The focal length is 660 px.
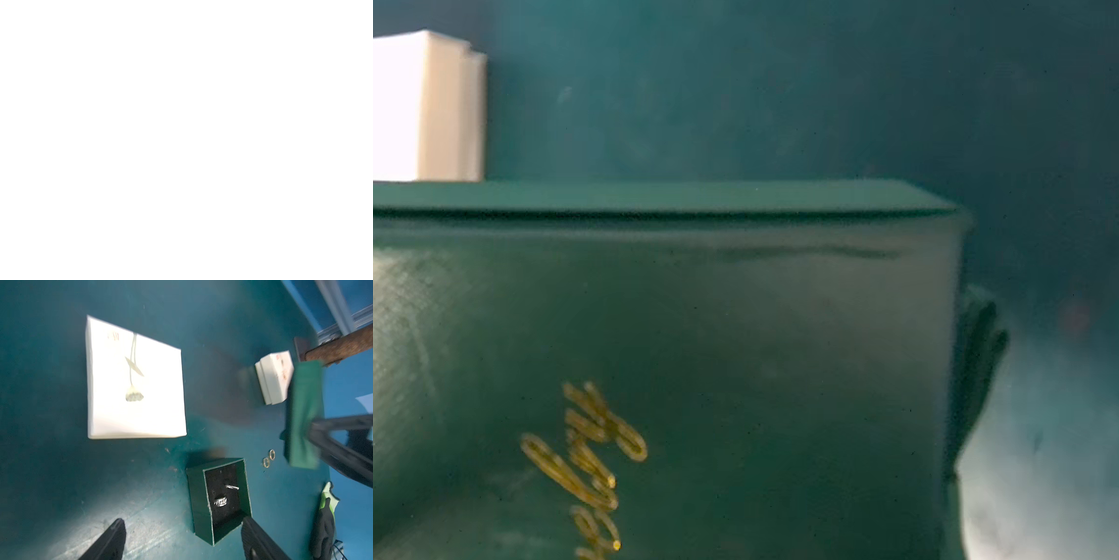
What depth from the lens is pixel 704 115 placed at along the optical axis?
0.621 feet

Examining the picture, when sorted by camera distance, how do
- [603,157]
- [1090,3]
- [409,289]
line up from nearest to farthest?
1. [409,289]
2. [1090,3]
3. [603,157]

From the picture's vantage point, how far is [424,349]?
0.224ft

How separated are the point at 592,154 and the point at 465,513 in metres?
0.142

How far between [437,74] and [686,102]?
0.076 meters

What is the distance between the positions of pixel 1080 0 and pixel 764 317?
0.131 meters

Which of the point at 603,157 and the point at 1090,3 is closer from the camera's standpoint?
the point at 1090,3

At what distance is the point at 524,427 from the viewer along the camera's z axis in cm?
7.2

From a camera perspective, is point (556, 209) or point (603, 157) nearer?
point (556, 209)

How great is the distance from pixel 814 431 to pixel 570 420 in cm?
2.7

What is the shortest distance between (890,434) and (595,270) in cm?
3.6

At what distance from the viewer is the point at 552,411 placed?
72 millimetres

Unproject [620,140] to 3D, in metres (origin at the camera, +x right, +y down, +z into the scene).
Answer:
(-0.040, -0.040, 0.197)

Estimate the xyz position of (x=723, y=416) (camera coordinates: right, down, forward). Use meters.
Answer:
(-0.003, 0.014, 0.075)

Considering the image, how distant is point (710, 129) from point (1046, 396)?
10.1 centimetres

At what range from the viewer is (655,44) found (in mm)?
192

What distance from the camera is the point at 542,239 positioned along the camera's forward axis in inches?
2.67

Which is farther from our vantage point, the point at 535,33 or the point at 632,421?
the point at 535,33

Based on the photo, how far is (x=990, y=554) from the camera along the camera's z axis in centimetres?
18.1

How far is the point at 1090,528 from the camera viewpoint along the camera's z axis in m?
0.176

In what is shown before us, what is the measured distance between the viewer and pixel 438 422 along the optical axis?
7.0cm

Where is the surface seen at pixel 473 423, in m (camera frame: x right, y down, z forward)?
(-0.031, 0.015, 0.071)

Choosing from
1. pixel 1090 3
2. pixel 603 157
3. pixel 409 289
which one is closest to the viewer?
pixel 409 289
